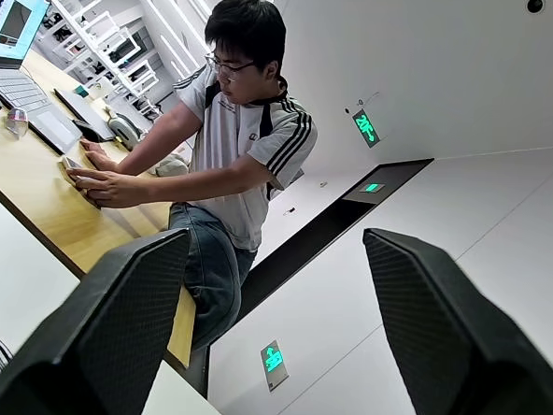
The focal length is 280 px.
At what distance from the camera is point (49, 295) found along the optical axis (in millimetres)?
379

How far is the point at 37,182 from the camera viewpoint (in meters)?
0.552

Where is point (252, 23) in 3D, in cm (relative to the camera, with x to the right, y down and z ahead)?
(-6.2, -48.1, 76.7)

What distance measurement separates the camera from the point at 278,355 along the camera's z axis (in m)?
1.519

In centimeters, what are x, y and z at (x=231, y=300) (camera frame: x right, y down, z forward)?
(-13.1, 27.0, 81.5)

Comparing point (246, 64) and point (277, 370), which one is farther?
point (277, 370)

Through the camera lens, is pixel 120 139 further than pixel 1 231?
Yes

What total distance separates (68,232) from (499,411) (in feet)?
2.072

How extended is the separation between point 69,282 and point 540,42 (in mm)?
2029

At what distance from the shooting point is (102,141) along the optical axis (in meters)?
1.160

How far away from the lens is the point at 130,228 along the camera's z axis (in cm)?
77.8

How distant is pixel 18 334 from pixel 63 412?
1.171ft

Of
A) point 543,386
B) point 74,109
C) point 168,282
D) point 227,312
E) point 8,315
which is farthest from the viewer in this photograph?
point 74,109

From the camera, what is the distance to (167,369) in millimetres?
475

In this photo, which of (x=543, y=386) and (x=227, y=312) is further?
(x=227, y=312)

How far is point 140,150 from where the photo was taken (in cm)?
95.0

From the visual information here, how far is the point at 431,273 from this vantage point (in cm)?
6.5

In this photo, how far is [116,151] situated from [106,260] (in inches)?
53.61

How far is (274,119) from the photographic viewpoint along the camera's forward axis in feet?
3.012

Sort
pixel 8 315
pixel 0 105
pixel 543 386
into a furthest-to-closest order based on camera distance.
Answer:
pixel 0 105 > pixel 8 315 > pixel 543 386

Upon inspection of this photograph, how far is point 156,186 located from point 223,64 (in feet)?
1.287

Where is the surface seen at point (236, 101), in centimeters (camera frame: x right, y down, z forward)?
(-12.5, -33.3, 91.2)

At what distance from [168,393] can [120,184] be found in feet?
1.622
